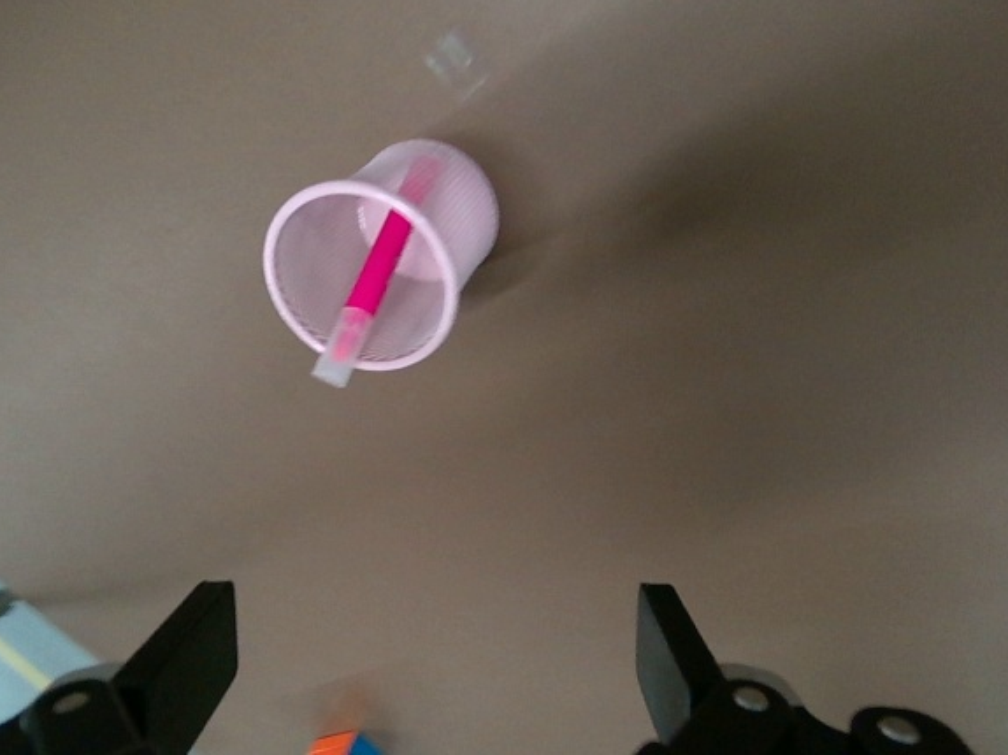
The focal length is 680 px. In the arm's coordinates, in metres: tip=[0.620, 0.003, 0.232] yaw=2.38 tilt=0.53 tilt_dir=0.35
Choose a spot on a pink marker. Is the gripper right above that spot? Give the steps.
Pink marker: at (359, 320)
Where the gripper would land: (572, 229)
Offset right in the picture ≈ -0.080 m
Offset up in the picture ≈ -0.010 m
Picture right, in the arm's axes = (cos(yaw), sin(yaw)) = (cos(2.38), sin(2.38)) = (-0.724, 0.690)
Picture up, in the arm's axes = (-sin(yaw), cos(yaw)) = (-0.690, -0.724)
Move = offset right * picture right + offset up * picture up = -0.080 * (-0.724, 0.690) + (-0.010) * (-0.690, -0.724) = (0.065, -0.048) m
Goal = tip + move = (0.620, 0.003) + (0.065, -0.048) = (0.685, -0.045) m
Length of the move = sqrt(0.065^2 + (-0.048)^2) = 0.081 m
Lined up (within 0.02 m)? 0.081 >= 0.02, so no
